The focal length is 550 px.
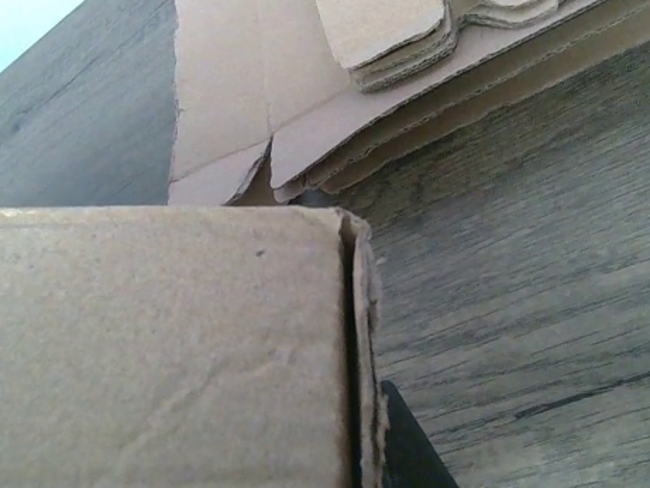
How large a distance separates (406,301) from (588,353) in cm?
6.2

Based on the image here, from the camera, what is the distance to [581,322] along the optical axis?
6.49 inches

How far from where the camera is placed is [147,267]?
0.069 meters

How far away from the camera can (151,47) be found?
14.27 inches

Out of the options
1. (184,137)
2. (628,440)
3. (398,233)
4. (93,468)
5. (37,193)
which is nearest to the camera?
(93,468)

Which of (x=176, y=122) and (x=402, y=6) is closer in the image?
(x=402, y=6)

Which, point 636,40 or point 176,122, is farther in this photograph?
point 176,122

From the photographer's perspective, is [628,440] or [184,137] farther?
[184,137]

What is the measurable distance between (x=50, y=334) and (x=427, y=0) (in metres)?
0.194

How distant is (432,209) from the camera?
0.674ft

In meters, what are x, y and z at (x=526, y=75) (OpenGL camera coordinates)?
(0.068, 0.057, -0.180)

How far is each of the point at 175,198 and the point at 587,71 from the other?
0.586 feet

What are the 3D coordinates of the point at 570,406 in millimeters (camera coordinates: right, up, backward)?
(71, -47, -159)

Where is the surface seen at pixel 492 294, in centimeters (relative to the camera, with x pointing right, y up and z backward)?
(5.6, -1.7, -18.2)

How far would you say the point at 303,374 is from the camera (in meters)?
0.061

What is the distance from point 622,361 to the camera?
0.155 metres

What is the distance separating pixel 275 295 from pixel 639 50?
0.175 m

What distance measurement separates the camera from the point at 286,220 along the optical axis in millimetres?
71

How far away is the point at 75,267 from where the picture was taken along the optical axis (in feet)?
0.227

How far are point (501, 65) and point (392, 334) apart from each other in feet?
0.323

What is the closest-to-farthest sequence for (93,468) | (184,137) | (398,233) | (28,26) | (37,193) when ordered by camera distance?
1. (93,468)
2. (398,233)
3. (184,137)
4. (37,193)
5. (28,26)

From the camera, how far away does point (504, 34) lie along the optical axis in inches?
6.58
